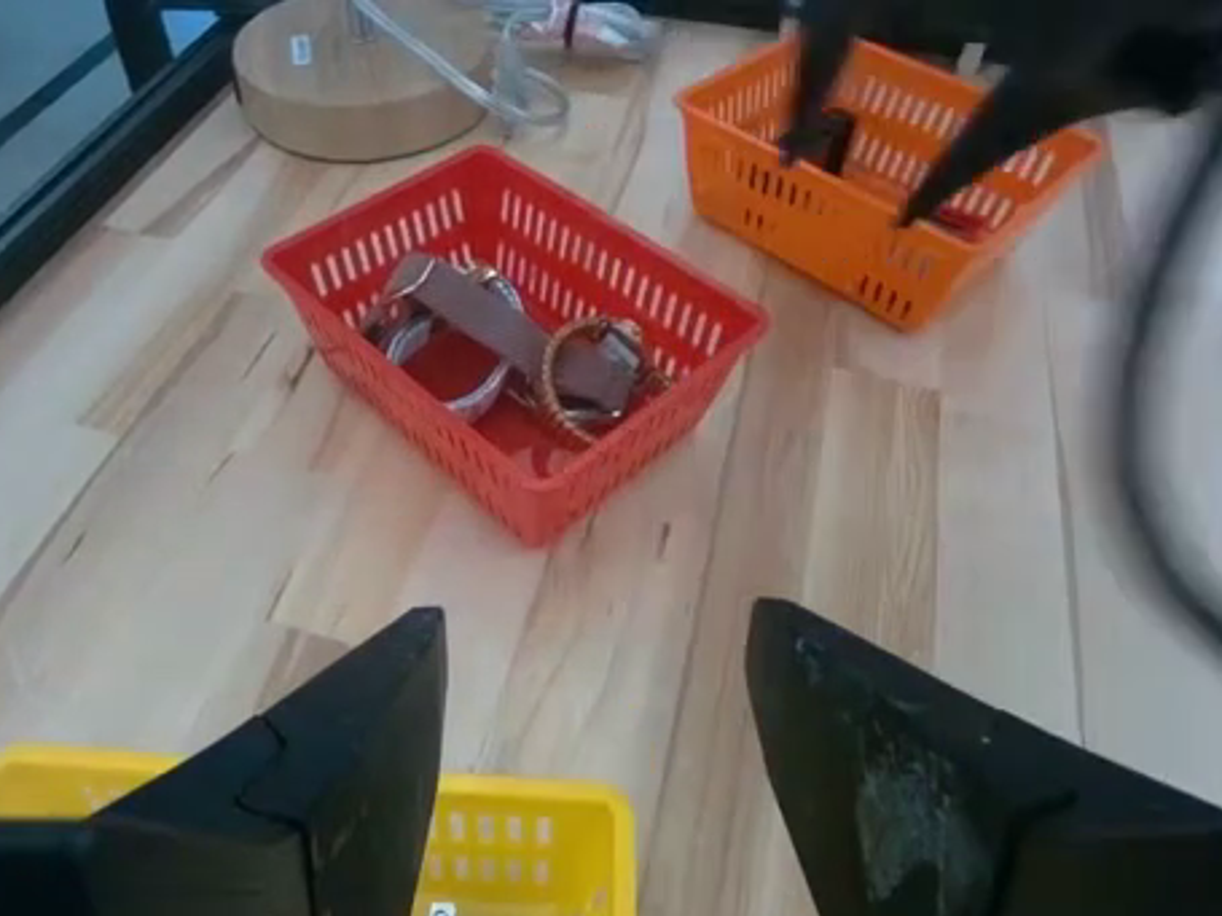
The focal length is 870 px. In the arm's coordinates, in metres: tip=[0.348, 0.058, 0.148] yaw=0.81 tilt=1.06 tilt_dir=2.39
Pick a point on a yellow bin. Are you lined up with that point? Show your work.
Yellow bin: pixel (530, 847)
Spot straight below the gripper: (581, 912)
Error right in the picture ≈ -0.012 m
Error up in the picture ≈ 0.017 m
Picture right, in the arm's axes = (cos(yaw), sin(yaw)) = (cos(0.81), sin(0.81)) = (0.689, 0.724)
Picture up, in the arm's axes = (-sin(yaw), cos(yaw)) = (-0.724, 0.689)
Move = error right * picture right + error up * picture up = -0.012 * (0.689, 0.724) + 0.017 * (-0.724, 0.689) = (-0.021, 0.003) m
Target = tip + move = (0.348, 0.058) + (-0.021, 0.003) = (0.327, 0.061) m
Distance to move = sqrt((-0.021)^2 + 0.003^2) = 0.021 m
Lined up (within 0.02 m)? 0.021 >= 0.02, so no
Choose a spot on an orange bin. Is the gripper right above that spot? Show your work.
Orange bin: pixel (817, 216)
Spot straight below the gripper: (581, 912)
Error right in the picture ≈ 0.111 m
Error up in the picture ≈ 0.270 m
Picture right, in the arm's axes = (cos(yaw), sin(yaw)) = (cos(0.81), sin(0.81)) = (0.689, 0.724)
Picture up, in the arm's axes = (-sin(yaw), cos(yaw)) = (-0.724, 0.689)
Move = error right * picture right + error up * picture up = 0.111 * (0.689, 0.724) + 0.270 * (-0.724, 0.689) = (-0.119, 0.266) m
Target = tip + move = (0.348, 0.058) + (-0.119, 0.266) = (0.229, 0.324) m
Distance to move = sqrt((-0.119)^2 + 0.266^2) = 0.291 m
Lined up (within 0.02 m)? 0.291 >= 0.02, so no
